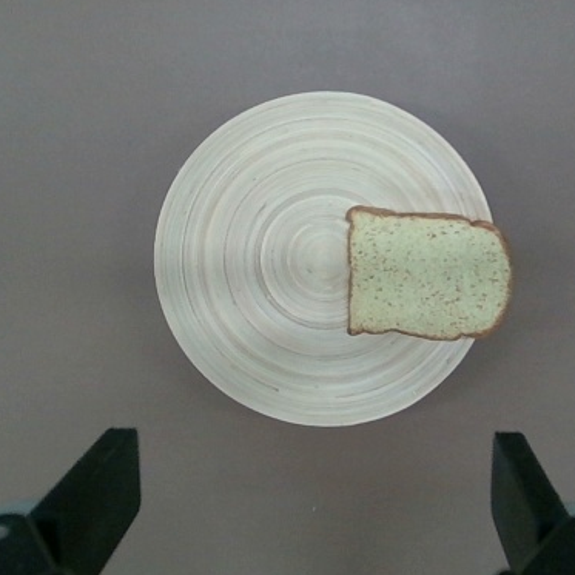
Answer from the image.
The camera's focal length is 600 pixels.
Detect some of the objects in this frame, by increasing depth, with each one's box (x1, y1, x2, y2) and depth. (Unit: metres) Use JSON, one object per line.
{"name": "bread slice", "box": [347, 207, 513, 341], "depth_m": 0.518}
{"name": "white round plate", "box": [154, 92, 490, 425], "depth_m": 0.551}

